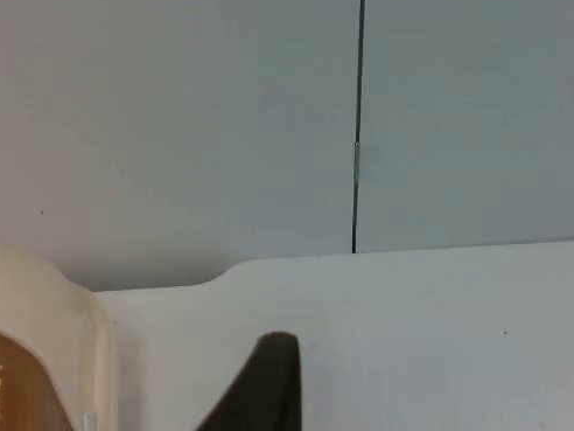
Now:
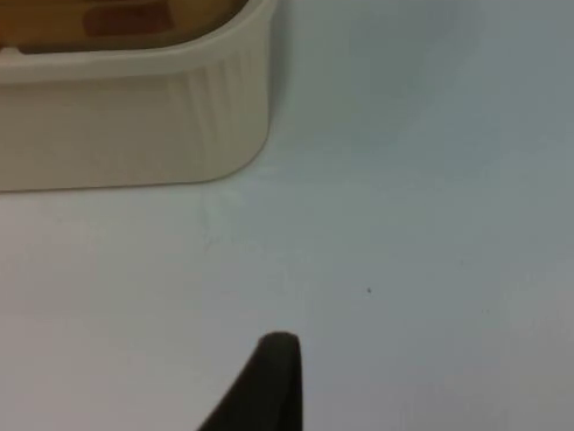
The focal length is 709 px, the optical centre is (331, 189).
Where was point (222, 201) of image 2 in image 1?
out of view
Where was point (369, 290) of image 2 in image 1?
out of view
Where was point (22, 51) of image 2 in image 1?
out of view
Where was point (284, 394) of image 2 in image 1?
on the gripper
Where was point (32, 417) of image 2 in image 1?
out of view
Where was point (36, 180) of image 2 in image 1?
out of view
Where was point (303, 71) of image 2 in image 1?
out of view
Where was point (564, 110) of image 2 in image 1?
out of view
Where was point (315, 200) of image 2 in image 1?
out of view
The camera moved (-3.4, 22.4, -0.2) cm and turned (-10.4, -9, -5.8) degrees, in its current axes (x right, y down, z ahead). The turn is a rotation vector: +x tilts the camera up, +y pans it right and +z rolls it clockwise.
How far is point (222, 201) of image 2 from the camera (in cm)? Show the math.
Same point in image 1: out of view, so can't triangulate
Depth by eye ≈ 49.8 cm
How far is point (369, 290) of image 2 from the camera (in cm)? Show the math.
Same point in image 1: out of view, so can't triangulate
Depth by eye ≈ 44.6 cm
